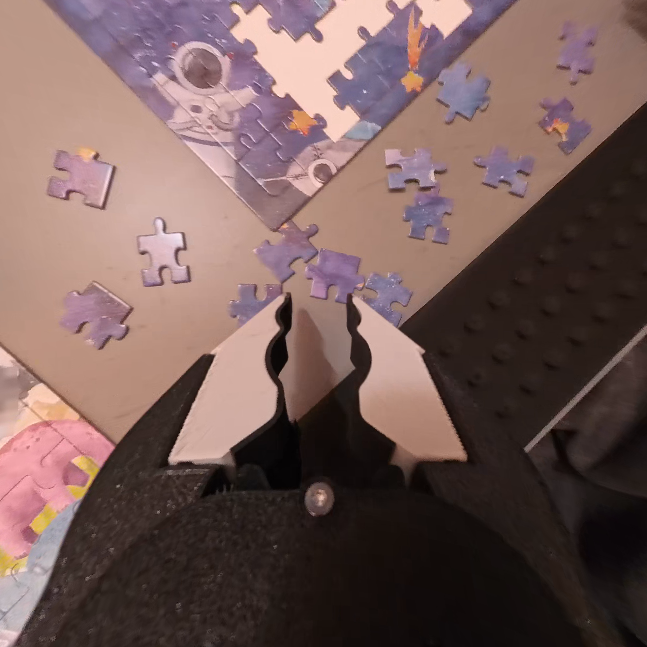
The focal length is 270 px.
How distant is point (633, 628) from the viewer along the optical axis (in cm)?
17.9

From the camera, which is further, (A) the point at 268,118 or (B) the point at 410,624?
(A) the point at 268,118

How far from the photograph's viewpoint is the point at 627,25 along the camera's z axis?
19.6 cm

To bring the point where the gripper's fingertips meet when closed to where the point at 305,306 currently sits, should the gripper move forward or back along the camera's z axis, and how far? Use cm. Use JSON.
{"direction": "forward", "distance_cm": 2.2}

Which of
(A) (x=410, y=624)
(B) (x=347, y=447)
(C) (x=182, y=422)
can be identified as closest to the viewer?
(A) (x=410, y=624)

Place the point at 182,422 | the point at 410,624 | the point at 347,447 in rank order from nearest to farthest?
the point at 410,624
the point at 182,422
the point at 347,447

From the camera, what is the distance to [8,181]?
15.8cm

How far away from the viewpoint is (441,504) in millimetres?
51

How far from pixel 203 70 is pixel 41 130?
0.101 meters

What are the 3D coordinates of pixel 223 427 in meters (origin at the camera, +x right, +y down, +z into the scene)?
(-0.025, 0.026, 0.069)

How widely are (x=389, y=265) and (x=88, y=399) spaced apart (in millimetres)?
203

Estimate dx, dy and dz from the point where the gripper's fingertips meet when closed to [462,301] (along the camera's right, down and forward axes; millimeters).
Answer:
(86, 1, 15)

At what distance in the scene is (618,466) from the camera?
182mm

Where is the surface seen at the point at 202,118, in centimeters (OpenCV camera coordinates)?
(-7.5, -12.7, 16.9)

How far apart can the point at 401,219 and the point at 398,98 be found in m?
0.080

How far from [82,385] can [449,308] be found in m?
0.226

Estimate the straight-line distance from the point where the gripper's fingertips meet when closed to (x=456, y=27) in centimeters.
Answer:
20.9

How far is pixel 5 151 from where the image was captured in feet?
0.517

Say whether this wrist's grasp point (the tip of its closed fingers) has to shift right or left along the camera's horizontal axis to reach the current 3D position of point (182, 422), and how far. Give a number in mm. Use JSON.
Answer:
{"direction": "left", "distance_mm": 36}

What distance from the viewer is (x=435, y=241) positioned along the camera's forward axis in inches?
7.18

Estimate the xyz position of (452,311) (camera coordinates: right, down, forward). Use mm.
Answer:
(79, -8, 167)

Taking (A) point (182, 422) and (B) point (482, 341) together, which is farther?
(B) point (482, 341)

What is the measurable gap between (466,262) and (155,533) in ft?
0.666

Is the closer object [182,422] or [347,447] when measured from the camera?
[182,422]

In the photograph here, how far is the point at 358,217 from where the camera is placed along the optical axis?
0.179 meters

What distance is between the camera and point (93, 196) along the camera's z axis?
0.162m

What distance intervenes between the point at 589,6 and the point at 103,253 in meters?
0.371
